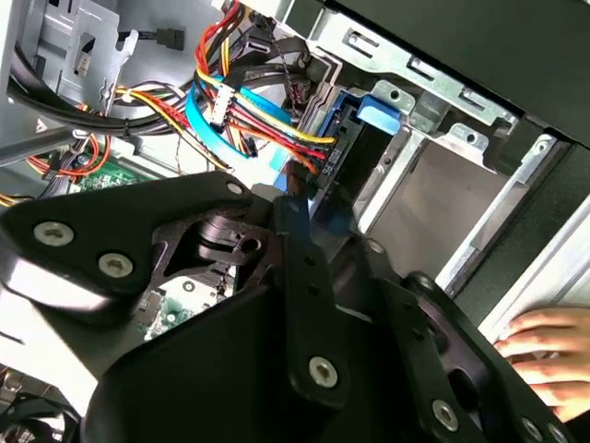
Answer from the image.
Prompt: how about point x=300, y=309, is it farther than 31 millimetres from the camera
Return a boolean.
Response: true

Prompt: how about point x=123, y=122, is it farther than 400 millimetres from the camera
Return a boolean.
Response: false

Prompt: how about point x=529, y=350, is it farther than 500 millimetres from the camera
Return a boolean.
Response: false

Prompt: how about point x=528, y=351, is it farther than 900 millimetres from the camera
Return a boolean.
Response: false

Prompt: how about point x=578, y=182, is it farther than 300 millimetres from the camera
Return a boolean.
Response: false

